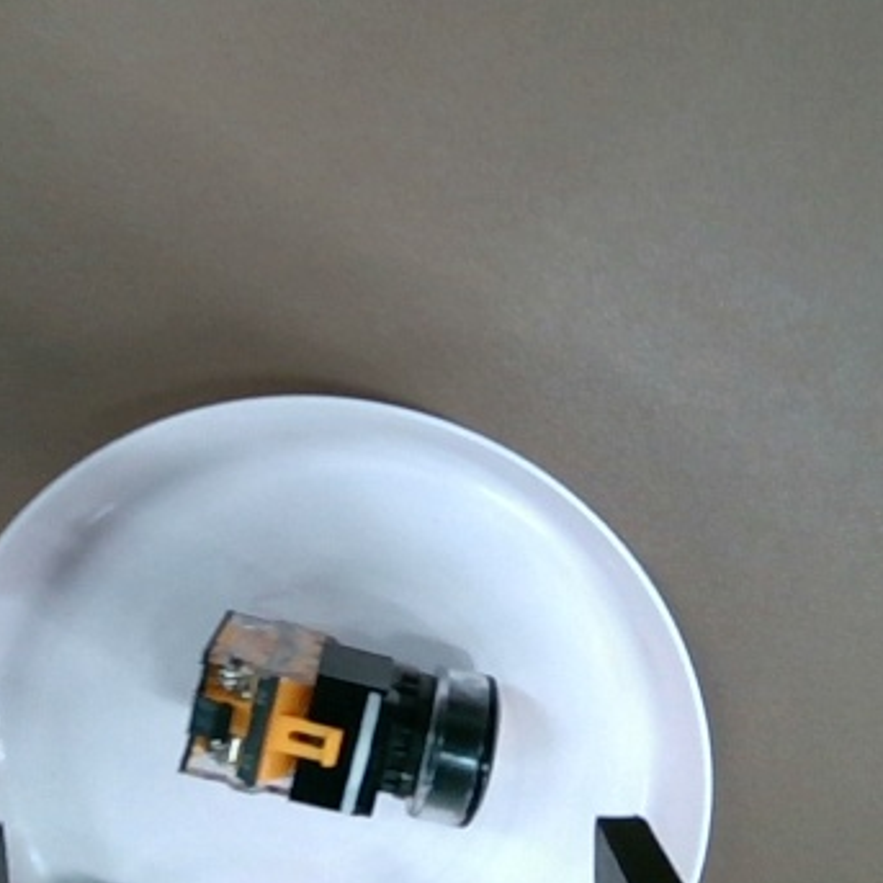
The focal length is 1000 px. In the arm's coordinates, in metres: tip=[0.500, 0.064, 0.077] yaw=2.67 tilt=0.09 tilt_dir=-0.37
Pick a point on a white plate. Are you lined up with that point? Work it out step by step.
White plate: pixel (374, 523)
Going straight down, the gripper lands at: (332, 734)
Error right in the image ~ 0.007 m
Error up in the image ~ 0.039 m
Image right, in the arm's axes = (cos(yaw), sin(yaw)) = (cos(2.67), sin(2.67)) = (-0.891, 0.454)
Image up, in the arm's axes = (-sin(yaw), cos(yaw)) = (-0.454, -0.891)
Move = error right * image right + error up * image up = 0.007 * (-0.891, 0.454) + 0.039 * (-0.454, -0.891) = (-0.024, -0.032) m
New position = tip + move = (0.500, 0.064) + (-0.024, -0.032) = (0.476, 0.032) m
Length of the move = sqrt((-0.024)**2 + (-0.032)**2) = 0.040 m
Lined up (within 0.02 m)? 0.040 >= 0.02, so no
